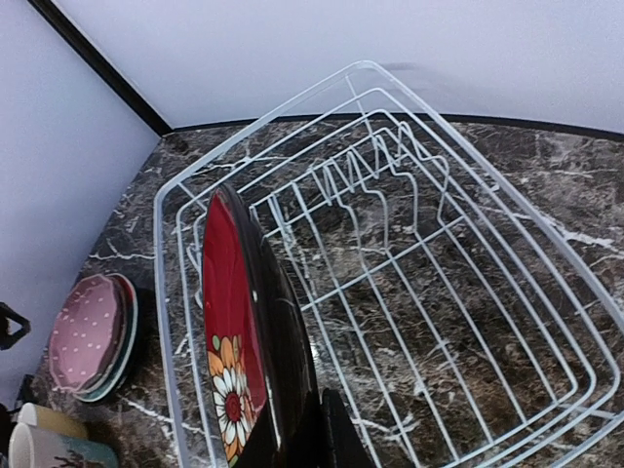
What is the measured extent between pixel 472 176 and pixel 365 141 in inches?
6.14

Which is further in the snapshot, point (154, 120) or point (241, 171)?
point (154, 120)

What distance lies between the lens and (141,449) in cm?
34.2

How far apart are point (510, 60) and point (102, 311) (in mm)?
646

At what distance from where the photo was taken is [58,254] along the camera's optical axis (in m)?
0.621

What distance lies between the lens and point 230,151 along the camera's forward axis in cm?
57.2

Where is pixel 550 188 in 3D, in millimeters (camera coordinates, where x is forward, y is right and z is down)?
(288, 265, -49)

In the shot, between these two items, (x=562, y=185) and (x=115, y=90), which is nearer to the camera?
(x=562, y=185)

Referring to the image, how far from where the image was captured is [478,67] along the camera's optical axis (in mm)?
332

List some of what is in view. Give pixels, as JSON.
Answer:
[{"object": "red plate", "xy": [230, 322]}]

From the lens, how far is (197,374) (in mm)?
355

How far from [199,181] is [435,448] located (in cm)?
52.8

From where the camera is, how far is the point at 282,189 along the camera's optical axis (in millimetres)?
460

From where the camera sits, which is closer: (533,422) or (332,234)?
(533,422)

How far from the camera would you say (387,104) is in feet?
1.469

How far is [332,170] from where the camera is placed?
0.437 m

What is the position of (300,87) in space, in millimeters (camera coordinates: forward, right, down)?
(502, -4, -237)

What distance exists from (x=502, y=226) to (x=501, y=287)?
0.065 metres
